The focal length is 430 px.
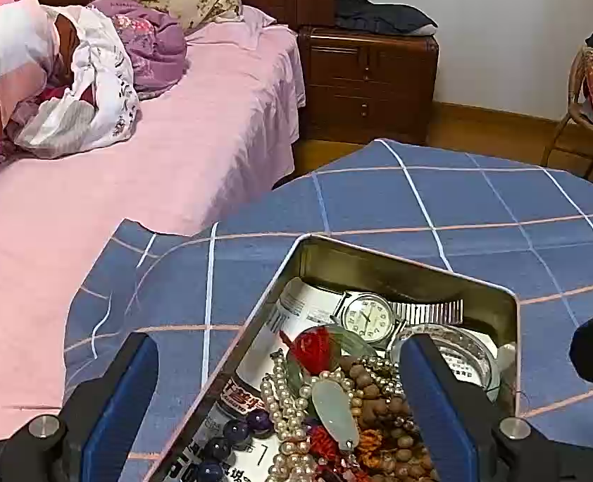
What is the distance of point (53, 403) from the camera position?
0.36m

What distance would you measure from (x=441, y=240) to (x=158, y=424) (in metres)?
0.26

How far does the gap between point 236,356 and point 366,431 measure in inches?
3.05

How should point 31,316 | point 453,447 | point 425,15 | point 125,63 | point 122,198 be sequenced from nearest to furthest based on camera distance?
point 453,447
point 31,316
point 122,198
point 125,63
point 425,15

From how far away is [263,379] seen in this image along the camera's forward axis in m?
0.24

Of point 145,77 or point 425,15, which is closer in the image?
point 145,77

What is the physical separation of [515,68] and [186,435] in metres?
2.19

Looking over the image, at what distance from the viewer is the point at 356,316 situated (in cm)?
27.8

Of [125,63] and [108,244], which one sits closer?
[108,244]

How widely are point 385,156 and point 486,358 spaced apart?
252 millimetres

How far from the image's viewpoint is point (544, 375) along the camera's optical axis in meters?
0.25

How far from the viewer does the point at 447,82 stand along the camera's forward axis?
1.92 m

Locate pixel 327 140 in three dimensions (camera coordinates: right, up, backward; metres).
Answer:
(0.127, 0.407, -1.736)

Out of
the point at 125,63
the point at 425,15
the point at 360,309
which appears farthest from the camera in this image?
the point at 425,15

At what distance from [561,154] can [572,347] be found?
1994 millimetres

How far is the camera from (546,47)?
1721 mm

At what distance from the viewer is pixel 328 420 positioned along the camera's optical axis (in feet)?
0.64

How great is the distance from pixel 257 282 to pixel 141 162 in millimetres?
532

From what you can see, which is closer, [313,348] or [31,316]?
[313,348]

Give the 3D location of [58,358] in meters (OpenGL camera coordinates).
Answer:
(-0.255, -0.129, -0.407)

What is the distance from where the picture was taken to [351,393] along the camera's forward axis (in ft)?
0.67

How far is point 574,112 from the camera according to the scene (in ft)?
3.83

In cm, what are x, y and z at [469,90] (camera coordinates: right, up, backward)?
(85.7, 73.0, -192.6)
